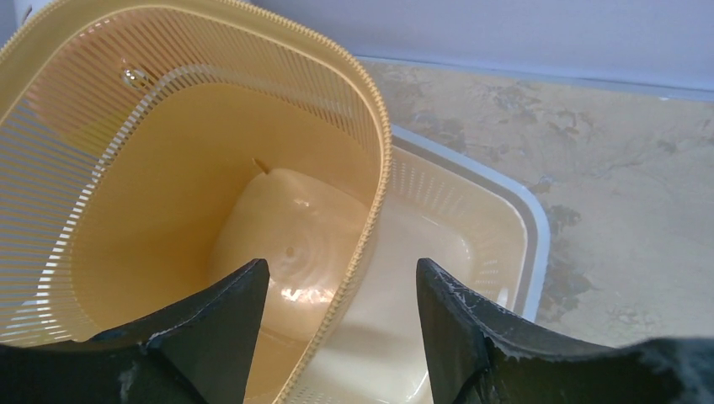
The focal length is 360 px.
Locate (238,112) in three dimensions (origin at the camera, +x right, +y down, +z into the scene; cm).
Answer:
(-11.6, -8.8, 34.0)

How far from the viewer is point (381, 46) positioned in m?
0.525

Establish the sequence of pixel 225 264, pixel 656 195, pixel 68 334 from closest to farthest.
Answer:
pixel 68 334, pixel 225 264, pixel 656 195

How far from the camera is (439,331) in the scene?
0.355ft

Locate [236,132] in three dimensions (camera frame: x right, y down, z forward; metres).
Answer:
(-0.126, -0.073, 0.361)

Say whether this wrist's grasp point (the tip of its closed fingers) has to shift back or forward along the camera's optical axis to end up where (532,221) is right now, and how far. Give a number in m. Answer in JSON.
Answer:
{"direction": "forward", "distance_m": 0.122}

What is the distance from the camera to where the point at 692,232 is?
1.439 feet

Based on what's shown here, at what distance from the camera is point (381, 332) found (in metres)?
0.449

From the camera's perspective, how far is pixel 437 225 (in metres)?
0.469

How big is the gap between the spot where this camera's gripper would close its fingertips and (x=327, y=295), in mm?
252

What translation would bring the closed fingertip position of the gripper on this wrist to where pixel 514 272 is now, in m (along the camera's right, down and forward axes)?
(0.133, 0.031, 0.150)

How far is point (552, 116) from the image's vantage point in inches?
19.24

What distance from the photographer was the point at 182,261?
15.09 inches

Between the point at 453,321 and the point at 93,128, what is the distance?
328mm

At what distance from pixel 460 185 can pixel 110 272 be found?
31.9 cm

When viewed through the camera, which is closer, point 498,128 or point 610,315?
point 610,315

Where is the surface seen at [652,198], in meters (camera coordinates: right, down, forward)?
(0.367, -0.010, 0.452)

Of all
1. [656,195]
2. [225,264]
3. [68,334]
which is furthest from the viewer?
[656,195]

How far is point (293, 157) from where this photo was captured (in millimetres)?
392

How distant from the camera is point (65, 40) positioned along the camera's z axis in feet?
0.800

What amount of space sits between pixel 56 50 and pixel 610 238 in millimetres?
574

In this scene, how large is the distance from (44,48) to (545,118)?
1.717 ft

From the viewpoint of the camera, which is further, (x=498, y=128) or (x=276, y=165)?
(x=498, y=128)

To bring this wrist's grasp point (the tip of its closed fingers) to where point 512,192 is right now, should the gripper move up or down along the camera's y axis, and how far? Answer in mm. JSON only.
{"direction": "up", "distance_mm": 34}

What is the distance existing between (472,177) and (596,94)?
328mm

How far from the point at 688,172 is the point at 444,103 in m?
0.320
